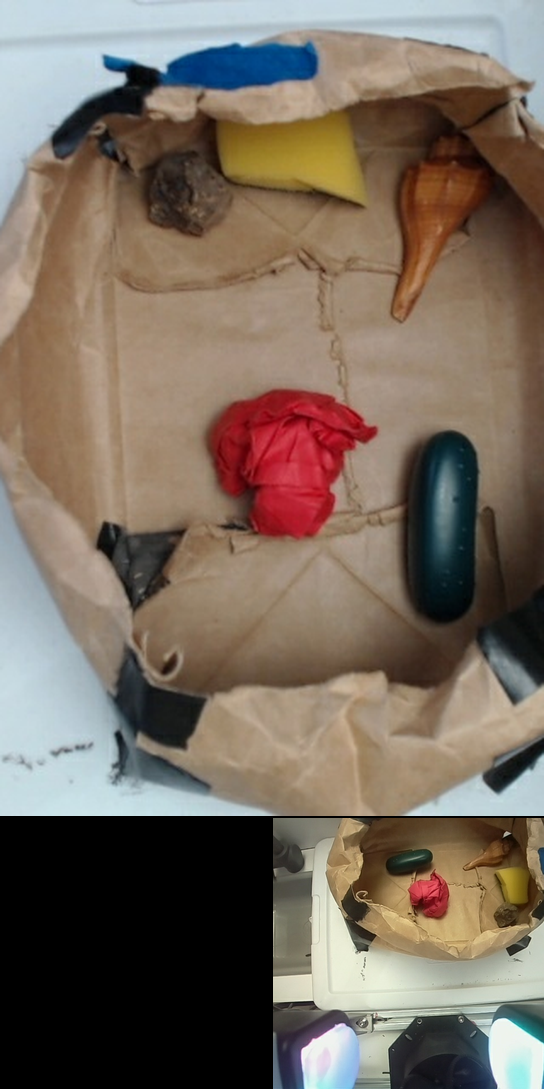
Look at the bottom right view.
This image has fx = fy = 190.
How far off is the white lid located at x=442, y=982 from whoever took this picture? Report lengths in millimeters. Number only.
289
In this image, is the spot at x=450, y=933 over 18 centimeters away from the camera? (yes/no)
Yes.
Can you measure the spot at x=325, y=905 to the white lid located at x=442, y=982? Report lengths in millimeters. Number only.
233
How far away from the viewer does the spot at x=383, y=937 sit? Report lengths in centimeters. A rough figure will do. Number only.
20
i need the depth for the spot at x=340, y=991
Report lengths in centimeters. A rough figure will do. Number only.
30
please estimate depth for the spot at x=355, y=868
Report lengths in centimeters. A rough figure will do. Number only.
21
